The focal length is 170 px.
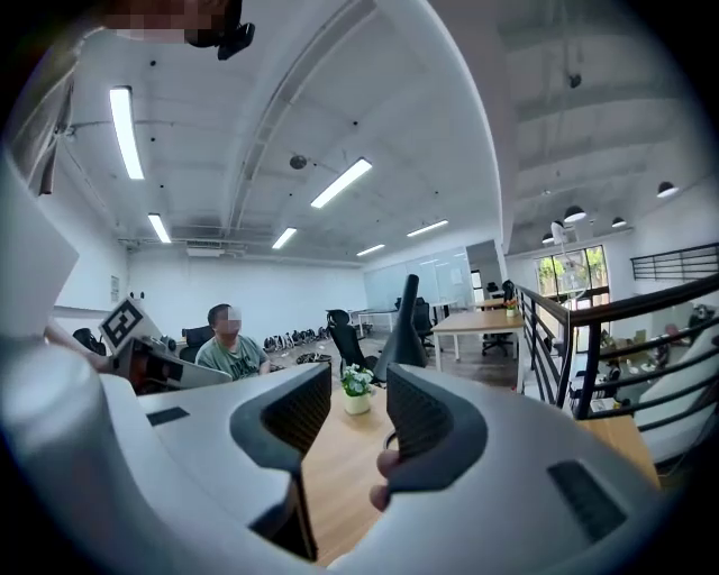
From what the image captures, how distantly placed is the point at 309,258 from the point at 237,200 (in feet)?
10.155

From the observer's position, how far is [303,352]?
4260mm

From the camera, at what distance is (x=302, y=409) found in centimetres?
6.7

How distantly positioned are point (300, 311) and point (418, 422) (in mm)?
5747

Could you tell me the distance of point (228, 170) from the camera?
1.931m

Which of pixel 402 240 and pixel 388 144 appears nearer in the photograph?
pixel 388 144

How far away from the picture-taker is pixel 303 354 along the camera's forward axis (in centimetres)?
383.8

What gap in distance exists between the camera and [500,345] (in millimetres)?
2239

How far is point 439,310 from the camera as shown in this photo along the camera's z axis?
189.48 inches

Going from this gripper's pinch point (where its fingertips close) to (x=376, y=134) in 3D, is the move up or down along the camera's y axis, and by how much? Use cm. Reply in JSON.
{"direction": "up", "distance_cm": 238.4}

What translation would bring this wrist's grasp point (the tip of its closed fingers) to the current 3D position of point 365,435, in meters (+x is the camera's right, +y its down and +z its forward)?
(0.024, 0.469, 0.360)

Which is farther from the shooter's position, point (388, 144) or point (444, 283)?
point (444, 283)

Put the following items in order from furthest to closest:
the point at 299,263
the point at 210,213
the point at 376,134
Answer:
the point at 299,263 → the point at 210,213 → the point at 376,134

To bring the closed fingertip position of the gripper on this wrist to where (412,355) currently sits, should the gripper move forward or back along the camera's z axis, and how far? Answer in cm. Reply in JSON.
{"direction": "forward", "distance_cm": 28.4}

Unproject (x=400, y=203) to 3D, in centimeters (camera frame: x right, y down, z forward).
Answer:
(109.2, -220.4, 431.7)

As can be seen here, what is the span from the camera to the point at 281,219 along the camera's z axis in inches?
165.44

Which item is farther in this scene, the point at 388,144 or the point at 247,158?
the point at 388,144

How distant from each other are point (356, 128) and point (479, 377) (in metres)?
3.848

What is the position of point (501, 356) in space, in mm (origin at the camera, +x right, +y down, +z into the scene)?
(2168, 1119, 2035)

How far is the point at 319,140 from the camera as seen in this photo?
210.2cm

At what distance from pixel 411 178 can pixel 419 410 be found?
4.135 m

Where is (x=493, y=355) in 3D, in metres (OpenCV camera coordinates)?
(2.127, 1.145, 2.171)

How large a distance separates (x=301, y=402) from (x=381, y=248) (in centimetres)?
650.4

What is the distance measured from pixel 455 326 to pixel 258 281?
513.3cm

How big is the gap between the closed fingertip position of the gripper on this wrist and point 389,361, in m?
0.344

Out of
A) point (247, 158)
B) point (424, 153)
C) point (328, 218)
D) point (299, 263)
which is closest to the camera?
point (247, 158)

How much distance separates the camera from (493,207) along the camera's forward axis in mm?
3802
